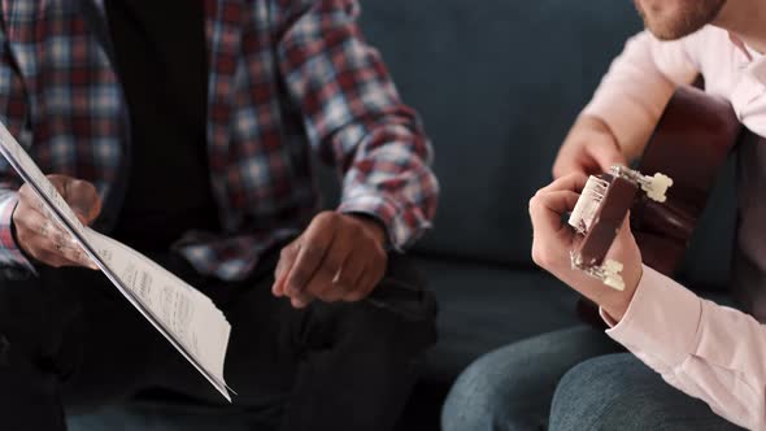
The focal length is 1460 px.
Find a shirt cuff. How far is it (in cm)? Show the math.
Position in the image: (658, 320)
Opposite edges: (644, 353), (675, 282)
Size in pixels = √((675 − 644)² + (353 − 282)²) = 77 px
Actual size ≈ 10.0 cm
Depth = focal length × actual size / size in pixels = 1460 × 10.0 / 77 = 189.6 cm
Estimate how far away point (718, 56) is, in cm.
222.0
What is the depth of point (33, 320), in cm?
219.9
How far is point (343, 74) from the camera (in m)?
2.490
